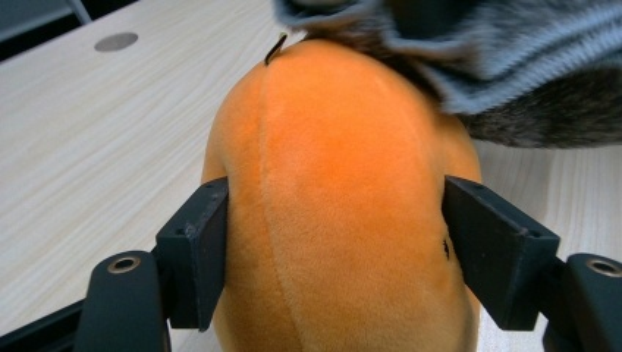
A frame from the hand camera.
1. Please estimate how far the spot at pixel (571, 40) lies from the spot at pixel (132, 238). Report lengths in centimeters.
It comes to 22.6 centimeters.
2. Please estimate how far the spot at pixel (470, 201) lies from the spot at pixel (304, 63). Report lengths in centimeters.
It comes to 5.6 centimeters.
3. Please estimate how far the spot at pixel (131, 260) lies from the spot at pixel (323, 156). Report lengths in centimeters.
It comes to 4.5 centimeters.
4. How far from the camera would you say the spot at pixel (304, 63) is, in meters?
I'd say 0.089 meters.
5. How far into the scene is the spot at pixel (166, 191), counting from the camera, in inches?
Depth: 8.5 inches.
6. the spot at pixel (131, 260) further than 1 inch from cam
yes
